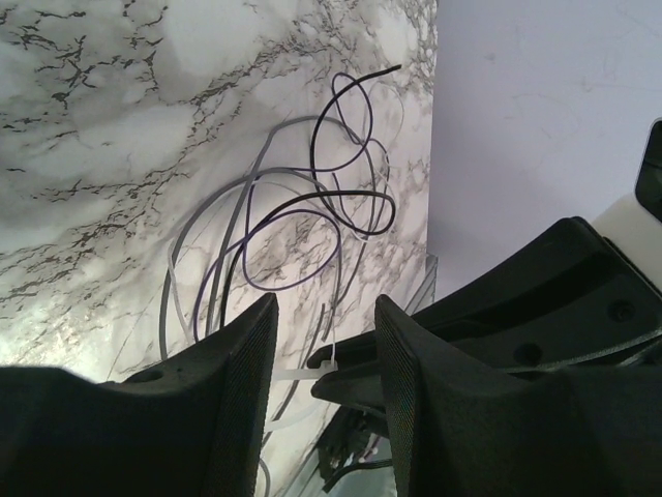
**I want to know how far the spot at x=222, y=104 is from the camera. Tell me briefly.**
Around 8.2 inches.

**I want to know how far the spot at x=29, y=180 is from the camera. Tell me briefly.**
Around 5.4 inches.

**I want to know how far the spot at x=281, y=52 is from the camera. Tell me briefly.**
Around 9.5 inches.

